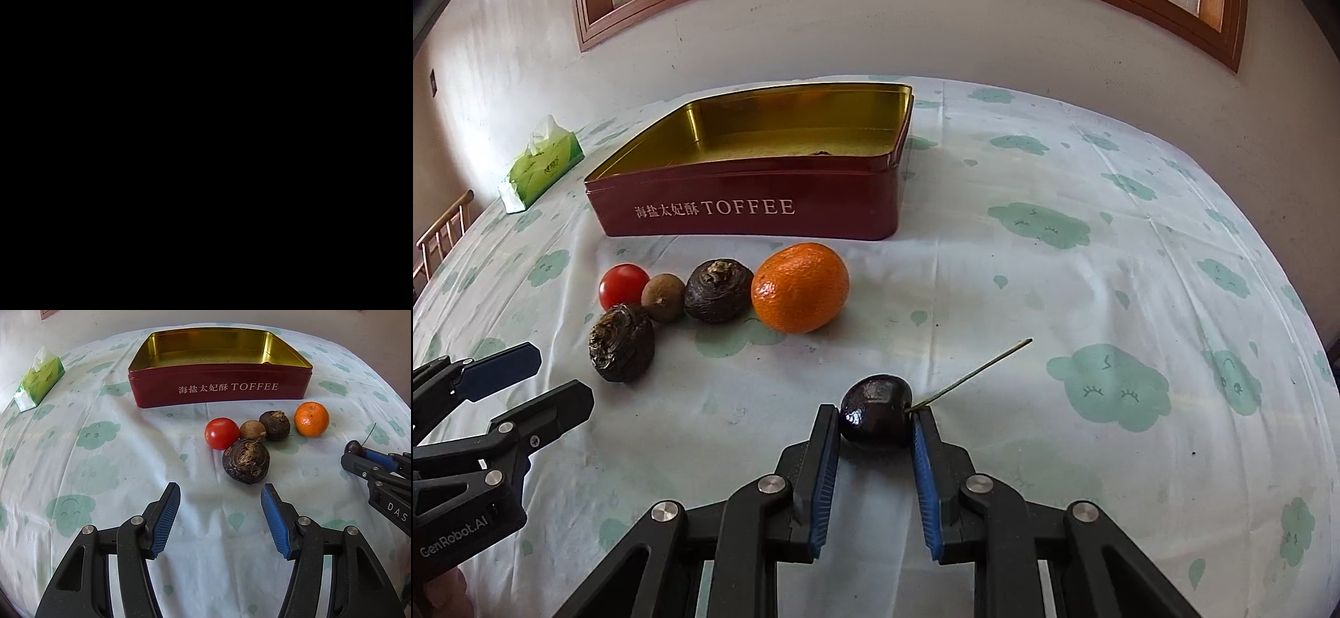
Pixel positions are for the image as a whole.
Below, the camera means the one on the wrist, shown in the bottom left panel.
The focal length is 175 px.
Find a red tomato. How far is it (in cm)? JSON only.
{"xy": [222, 433], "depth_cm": 14.8}
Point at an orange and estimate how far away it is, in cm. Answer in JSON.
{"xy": [311, 419], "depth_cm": 16.2}
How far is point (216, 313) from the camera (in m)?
0.55
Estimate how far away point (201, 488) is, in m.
0.14
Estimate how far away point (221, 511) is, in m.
0.13
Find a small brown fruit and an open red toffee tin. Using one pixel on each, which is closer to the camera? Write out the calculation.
Small brown fruit: pixel (251, 430), depth ≈ 15.6 cm
Open red toffee tin: pixel (219, 389), depth ≈ 19.8 cm
Depths: 15.6 < 19.8
Answer: small brown fruit
